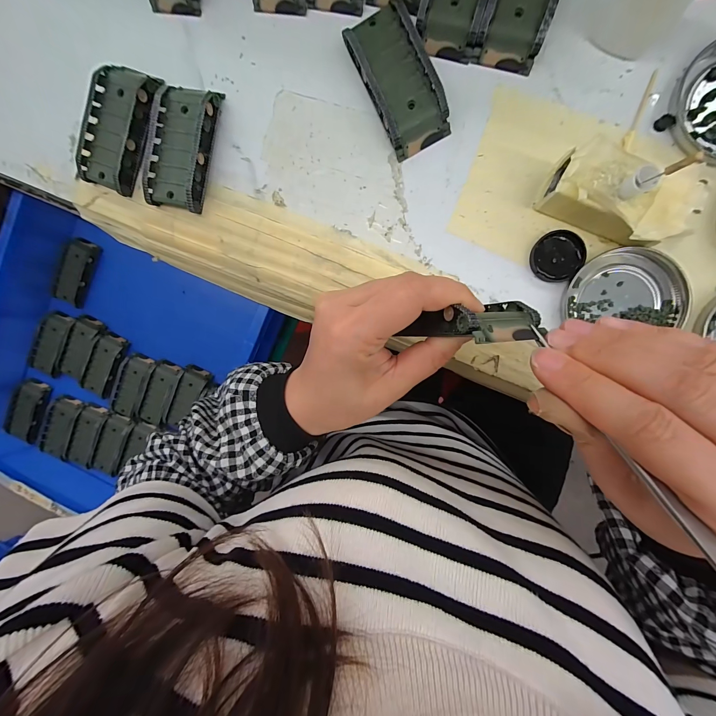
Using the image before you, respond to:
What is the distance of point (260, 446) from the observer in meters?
0.204

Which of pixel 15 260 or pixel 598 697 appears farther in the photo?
pixel 15 260

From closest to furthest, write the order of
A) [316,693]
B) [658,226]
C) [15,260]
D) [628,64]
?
1. [316,693]
2. [658,226]
3. [628,64]
4. [15,260]

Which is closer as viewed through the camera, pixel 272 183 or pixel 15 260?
pixel 272 183

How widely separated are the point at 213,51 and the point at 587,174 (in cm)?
29.7

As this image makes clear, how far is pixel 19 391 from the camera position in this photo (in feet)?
1.561

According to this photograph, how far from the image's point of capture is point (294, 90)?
242 millimetres

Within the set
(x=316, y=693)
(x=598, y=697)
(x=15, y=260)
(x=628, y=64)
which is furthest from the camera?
(x=15, y=260)

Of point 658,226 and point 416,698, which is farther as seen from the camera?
point 658,226

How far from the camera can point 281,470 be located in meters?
0.209

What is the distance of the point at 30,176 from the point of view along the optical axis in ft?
0.909

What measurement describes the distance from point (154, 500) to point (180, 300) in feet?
1.141

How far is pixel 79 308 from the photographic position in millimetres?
464

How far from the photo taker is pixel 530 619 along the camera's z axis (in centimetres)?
14.6

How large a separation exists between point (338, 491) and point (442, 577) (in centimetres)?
6.7

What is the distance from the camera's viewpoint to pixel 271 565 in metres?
0.141

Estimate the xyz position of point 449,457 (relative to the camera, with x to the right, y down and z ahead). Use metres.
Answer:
(0.077, 0.083, 0.259)

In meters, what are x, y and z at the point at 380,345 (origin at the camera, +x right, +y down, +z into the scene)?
(0.011, -0.006, 0.156)

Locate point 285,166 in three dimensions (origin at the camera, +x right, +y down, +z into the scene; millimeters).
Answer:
(-59, -154, 249)

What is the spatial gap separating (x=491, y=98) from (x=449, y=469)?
0.274m

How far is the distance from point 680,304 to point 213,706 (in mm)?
337

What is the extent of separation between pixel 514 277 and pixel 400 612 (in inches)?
8.85

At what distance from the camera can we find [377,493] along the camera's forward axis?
177mm
